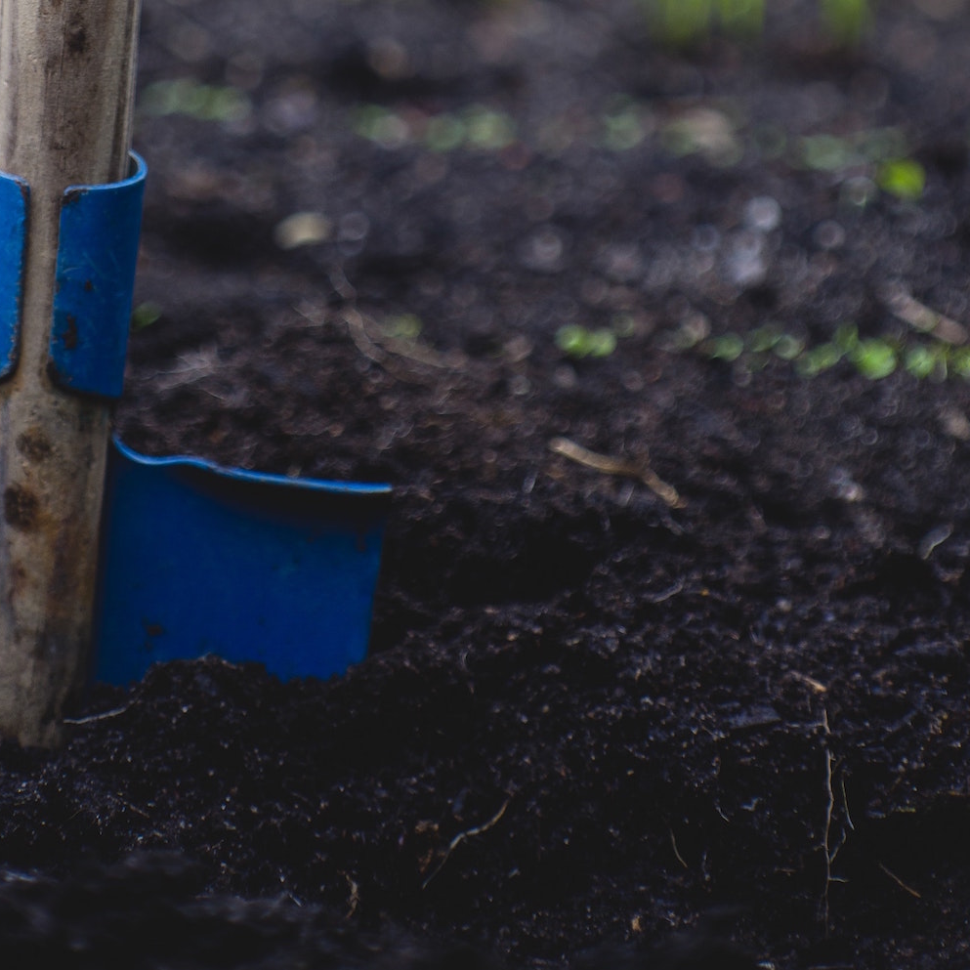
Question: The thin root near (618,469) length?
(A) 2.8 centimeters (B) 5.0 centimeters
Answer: B

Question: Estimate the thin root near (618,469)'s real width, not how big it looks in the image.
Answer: 0.6 centimeters

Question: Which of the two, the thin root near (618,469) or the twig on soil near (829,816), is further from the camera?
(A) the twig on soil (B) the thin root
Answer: B

